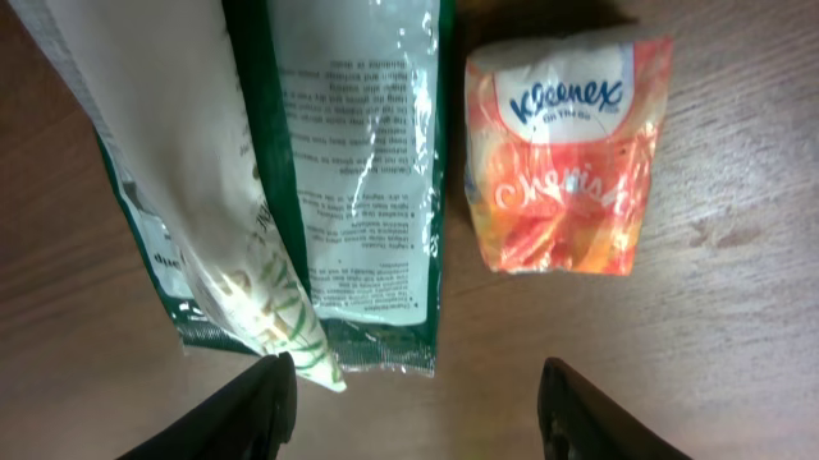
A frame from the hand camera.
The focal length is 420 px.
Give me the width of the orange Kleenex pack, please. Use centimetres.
Roughly 5.4 centimeters.
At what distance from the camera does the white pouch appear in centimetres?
Roughly 11.9 centimeters.
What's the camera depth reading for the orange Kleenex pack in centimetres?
Roughly 12.6 centimeters.
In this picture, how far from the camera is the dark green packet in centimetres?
Roughly 14.7 centimeters.
